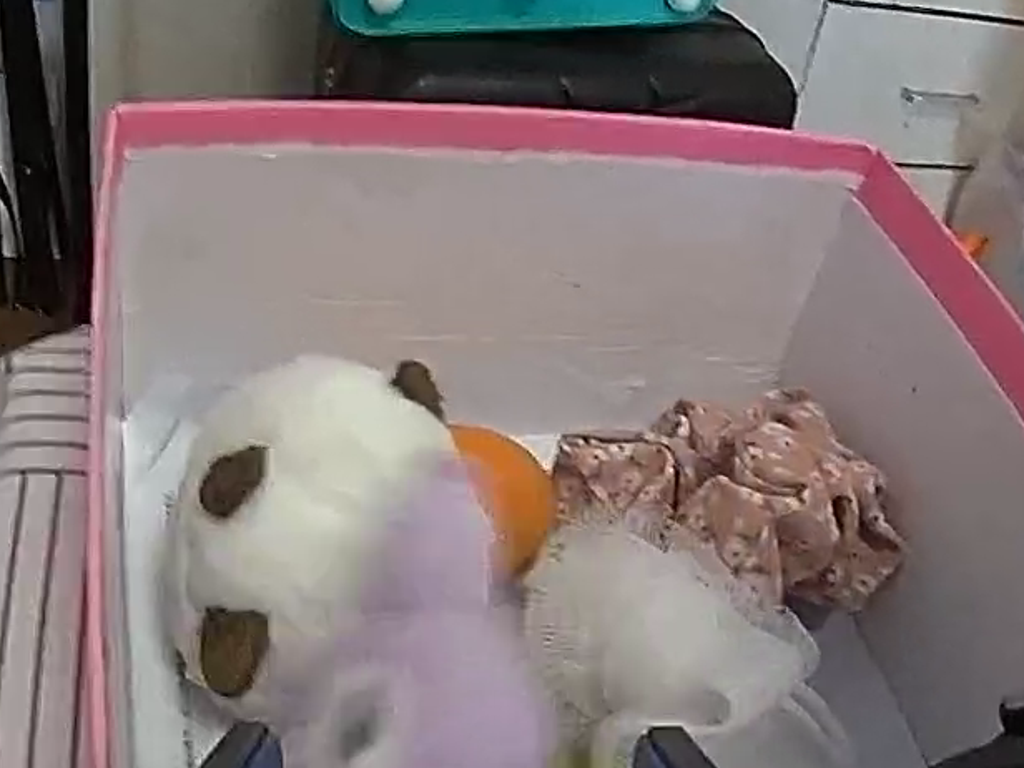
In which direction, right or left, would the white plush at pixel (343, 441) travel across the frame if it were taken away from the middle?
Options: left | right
left

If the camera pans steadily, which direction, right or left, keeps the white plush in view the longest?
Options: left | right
left

